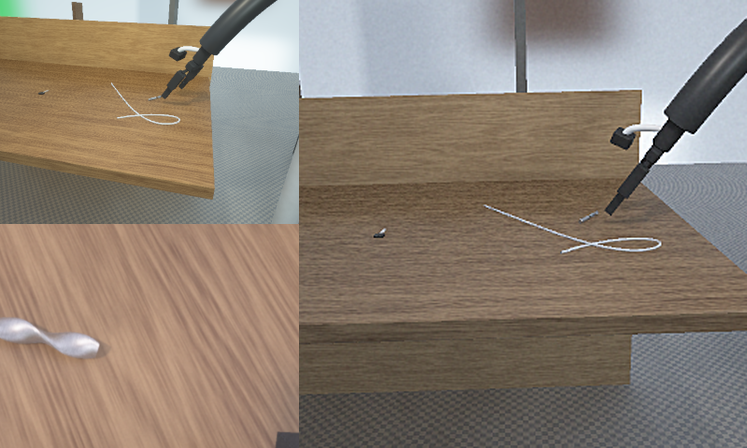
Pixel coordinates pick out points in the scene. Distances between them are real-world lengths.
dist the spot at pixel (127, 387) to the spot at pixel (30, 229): 0.075 m
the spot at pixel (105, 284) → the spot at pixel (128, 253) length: 0.018 m
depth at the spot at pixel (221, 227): 0.192 m
